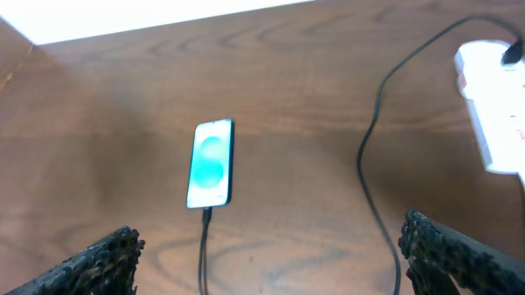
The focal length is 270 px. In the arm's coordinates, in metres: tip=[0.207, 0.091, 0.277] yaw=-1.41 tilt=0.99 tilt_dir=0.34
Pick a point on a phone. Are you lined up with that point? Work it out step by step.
Phone: at (212, 155)
Going straight down, the gripper lands at: (319, 287)
Error right in the image ≈ -0.162 m
Error up in the image ≈ 0.204 m
Image right, in the arm's axes = (cos(yaw), sin(yaw)) = (cos(-1.41), sin(-1.41)) = (0.160, -0.987)
Image up, in the arm's axes = (-sin(yaw), cos(yaw)) = (0.987, 0.160)
Move = error right * image right + error up * image up = -0.162 * (0.160, -0.987) + 0.204 * (0.987, 0.160) = (0.175, 0.193) m
Target = tip + move = (0.207, 0.091) + (0.175, 0.193) = (0.382, 0.284) m
Distance to move = sqrt(0.175^2 + 0.193^2) = 0.261 m
Lined up (within 0.02 m)? 0.261 >= 0.02, so no
